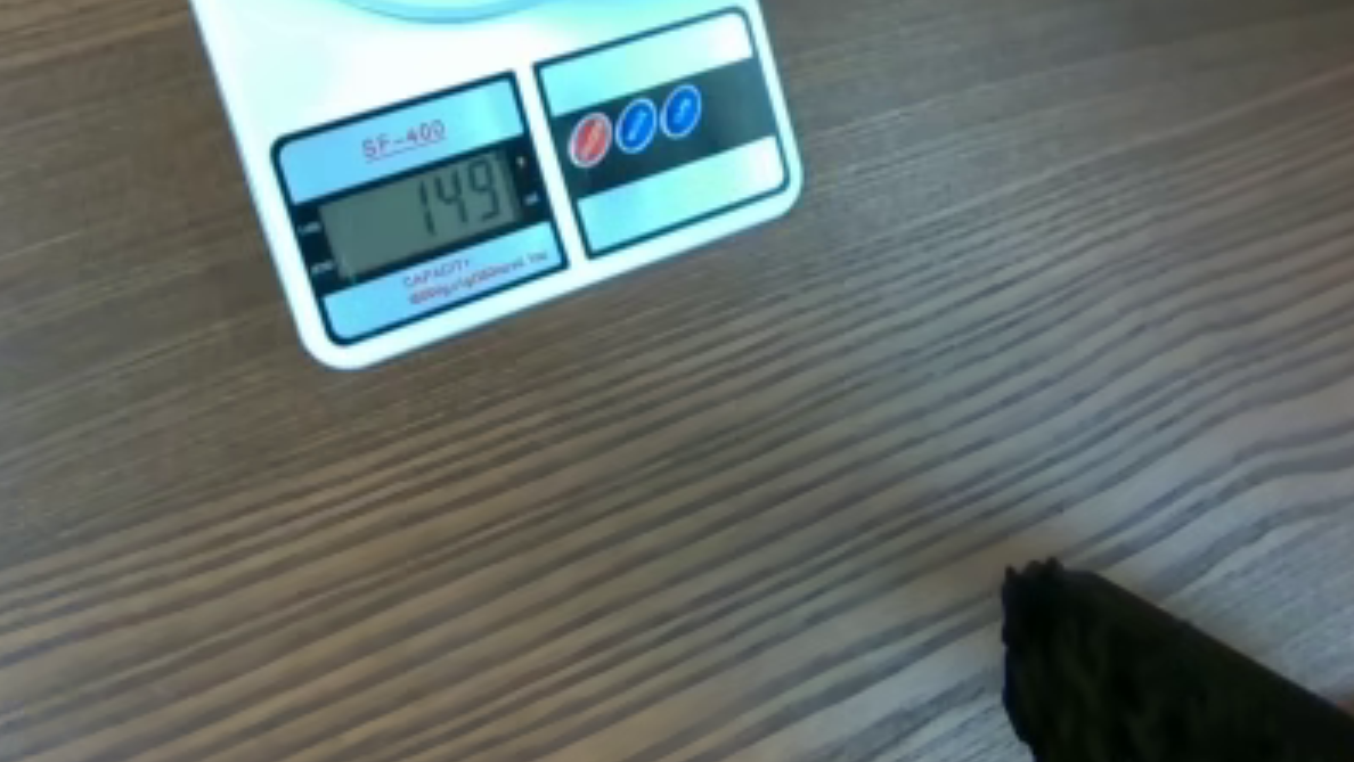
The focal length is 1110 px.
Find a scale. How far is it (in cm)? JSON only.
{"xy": [511, 124], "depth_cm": 29.8}
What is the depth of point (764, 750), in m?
0.320
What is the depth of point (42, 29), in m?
0.285
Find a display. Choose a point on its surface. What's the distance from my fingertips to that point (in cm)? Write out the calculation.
Where the fingertips would meet: at (511, 617), depth ≈ 9.5 cm
Display: at (405, 220), depth ≈ 28.9 cm
Forward = object depth − fingertip depth = 28.9 − 9.5 = 19.4 cm
Right of the fingertips ≈ -2.9 cm
Down from the fingertips ≈ -3.5 cm
Distance = √(forward² + right² + down²) = √(19.4² + (-2.9)² + (-3.5)²) = 19.9 cm
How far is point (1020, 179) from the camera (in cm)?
36.6
